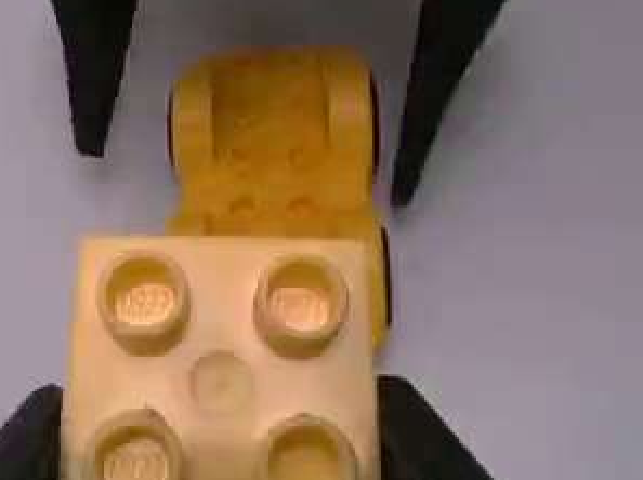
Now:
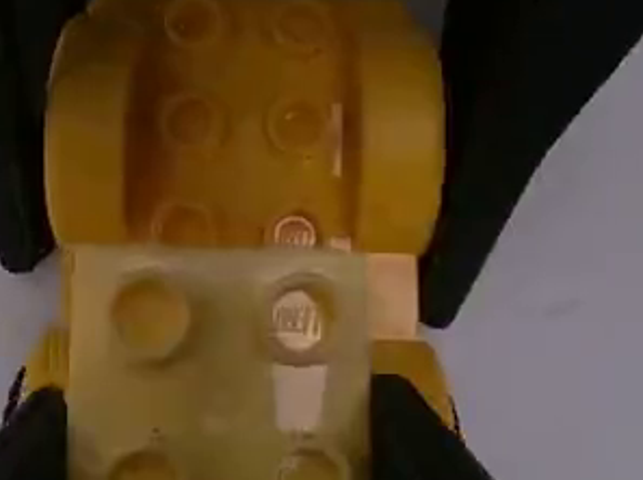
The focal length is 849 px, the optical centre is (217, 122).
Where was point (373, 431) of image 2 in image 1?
on the gripper
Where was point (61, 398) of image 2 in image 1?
on the gripper
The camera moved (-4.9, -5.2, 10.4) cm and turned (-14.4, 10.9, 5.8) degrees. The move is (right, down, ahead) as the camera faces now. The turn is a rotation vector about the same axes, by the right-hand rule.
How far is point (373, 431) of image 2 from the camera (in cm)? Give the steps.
Same point in image 1: it moves with the camera, so can't triangulate
Depth by eye ≈ 8.7 cm
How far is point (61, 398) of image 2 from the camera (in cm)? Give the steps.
Same point in image 1: it moves with the camera, so can't triangulate
Depth by eye ≈ 8.7 cm
